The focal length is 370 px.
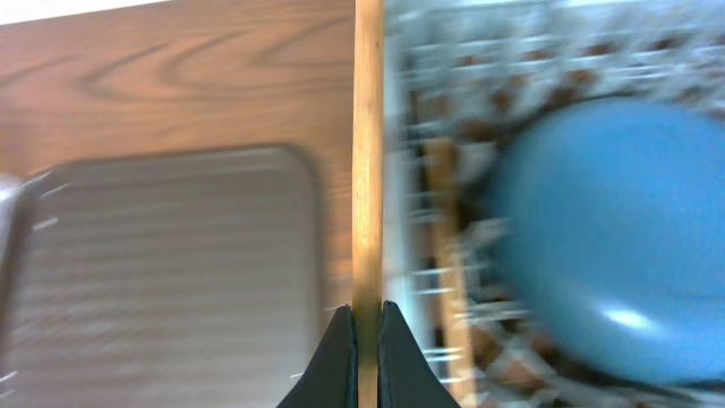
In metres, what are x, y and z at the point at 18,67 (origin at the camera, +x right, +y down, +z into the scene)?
(-0.381, -0.151, 0.408)

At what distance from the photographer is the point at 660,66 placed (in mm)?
336

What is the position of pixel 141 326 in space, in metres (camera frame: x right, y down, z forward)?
(-0.189, 0.108, 0.316)

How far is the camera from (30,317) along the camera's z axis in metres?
0.32

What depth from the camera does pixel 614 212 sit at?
0.22 m

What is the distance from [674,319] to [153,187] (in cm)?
41.3

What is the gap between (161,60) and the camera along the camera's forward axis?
401 millimetres

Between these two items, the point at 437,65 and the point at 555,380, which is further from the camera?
the point at 437,65

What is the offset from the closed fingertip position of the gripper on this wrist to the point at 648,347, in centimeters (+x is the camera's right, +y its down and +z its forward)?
(16.6, 4.8, 11.3)

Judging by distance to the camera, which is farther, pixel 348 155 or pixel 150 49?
pixel 150 49

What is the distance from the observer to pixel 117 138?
37.5 cm

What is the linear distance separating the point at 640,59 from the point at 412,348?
1.316ft

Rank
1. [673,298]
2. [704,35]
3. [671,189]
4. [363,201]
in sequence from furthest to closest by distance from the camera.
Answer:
[704,35]
[671,189]
[673,298]
[363,201]

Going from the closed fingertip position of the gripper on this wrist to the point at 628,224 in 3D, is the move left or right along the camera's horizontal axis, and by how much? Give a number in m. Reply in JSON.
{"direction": "right", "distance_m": 0.162}

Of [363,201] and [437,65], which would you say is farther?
[437,65]

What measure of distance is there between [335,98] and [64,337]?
329mm

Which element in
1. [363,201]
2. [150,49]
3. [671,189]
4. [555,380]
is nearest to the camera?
[363,201]

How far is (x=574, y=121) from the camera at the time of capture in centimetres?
25.2

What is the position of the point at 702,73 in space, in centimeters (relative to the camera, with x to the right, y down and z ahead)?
(30.9, -11.6, 32.8)

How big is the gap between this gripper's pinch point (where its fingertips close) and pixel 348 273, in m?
0.23

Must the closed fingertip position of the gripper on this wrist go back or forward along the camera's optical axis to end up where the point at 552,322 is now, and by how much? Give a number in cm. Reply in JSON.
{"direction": "forward", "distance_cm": 13.5}

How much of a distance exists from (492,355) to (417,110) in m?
0.22

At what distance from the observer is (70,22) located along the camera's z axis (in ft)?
1.39

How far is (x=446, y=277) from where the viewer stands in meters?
0.30

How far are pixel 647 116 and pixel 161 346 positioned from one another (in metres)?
0.41

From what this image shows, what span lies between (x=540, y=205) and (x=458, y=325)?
116mm

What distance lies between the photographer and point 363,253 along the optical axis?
0.09 m
